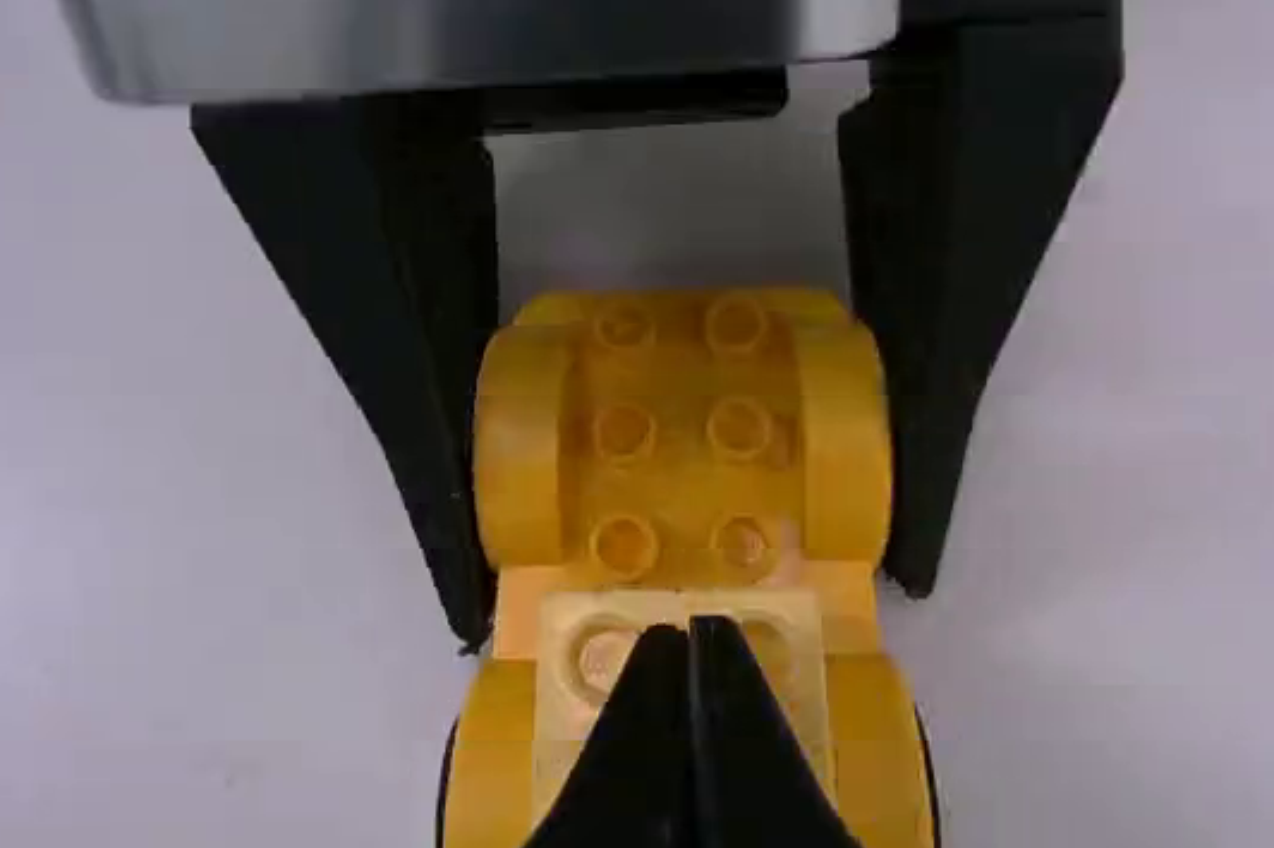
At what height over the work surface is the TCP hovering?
I'd estimate 0.047 m.
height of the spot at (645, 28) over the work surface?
It's 0.100 m up.
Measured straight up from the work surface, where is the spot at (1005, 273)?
Its height is 0.052 m.
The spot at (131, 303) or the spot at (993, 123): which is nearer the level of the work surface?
It's the spot at (131, 303).
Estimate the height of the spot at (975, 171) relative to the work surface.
Its height is 0.064 m.
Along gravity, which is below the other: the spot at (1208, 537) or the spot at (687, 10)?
It's the spot at (1208, 537).
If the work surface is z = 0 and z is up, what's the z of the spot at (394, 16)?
It's 0.101 m up.
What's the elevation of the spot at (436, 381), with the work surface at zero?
It's 0.043 m up.
